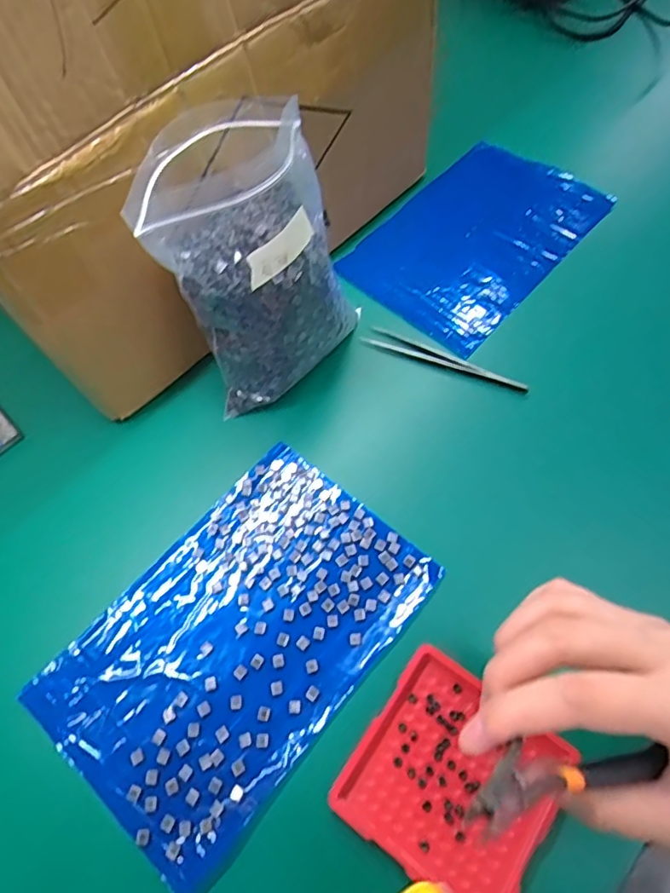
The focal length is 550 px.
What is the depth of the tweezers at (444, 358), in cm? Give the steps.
Opposite edges: (363, 338), (527, 392)
Actual size across the line of sight ≈ 13.6 cm
Size in the image = √((527 - 363)² + (392 - 338)²) = 173 px
Distance from the camera = focal length · actual size / size in the image = 550 · 13.6 / 173 = 43.2 cm
